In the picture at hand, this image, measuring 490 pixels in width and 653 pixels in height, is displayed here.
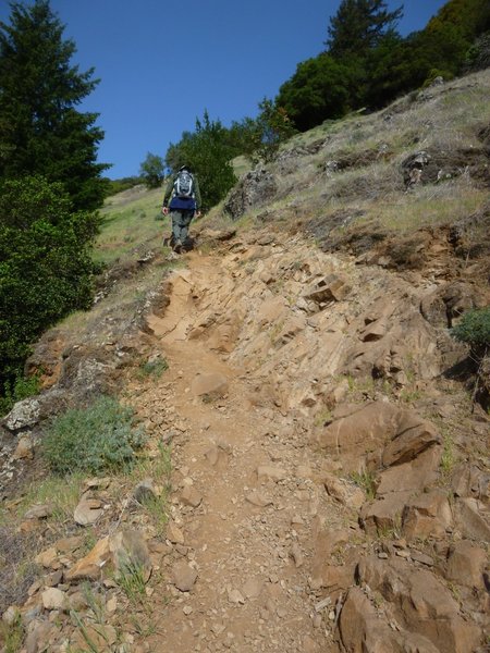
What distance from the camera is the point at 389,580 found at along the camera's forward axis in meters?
2.78

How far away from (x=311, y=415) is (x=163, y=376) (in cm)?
262

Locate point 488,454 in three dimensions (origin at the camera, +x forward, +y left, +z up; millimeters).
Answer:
(3275, -2060, -1083)

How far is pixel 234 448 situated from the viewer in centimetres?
468

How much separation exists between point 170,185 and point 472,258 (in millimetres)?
6674

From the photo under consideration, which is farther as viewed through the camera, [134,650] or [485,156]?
[485,156]

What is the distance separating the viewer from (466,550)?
270 centimetres

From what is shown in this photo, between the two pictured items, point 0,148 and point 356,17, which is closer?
point 0,148

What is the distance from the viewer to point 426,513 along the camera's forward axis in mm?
3020

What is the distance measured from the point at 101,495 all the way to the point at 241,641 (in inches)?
85.9

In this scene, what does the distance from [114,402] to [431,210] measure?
613 cm

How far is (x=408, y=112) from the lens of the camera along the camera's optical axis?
49.5 ft

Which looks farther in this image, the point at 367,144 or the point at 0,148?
the point at 0,148

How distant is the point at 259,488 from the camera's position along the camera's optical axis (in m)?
4.10

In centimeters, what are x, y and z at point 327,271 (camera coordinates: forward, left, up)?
(670, -142, 95)

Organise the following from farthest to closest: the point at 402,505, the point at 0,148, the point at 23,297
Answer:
the point at 0,148 → the point at 23,297 → the point at 402,505

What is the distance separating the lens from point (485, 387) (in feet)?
12.4

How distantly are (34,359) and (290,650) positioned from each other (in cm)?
711

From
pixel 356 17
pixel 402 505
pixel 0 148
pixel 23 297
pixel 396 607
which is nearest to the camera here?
pixel 396 607

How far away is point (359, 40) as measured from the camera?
35.3 meters

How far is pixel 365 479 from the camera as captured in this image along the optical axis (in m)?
3.76

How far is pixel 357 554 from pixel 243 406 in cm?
252

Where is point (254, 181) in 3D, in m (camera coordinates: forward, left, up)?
(11.88, -0.28, 4.46)
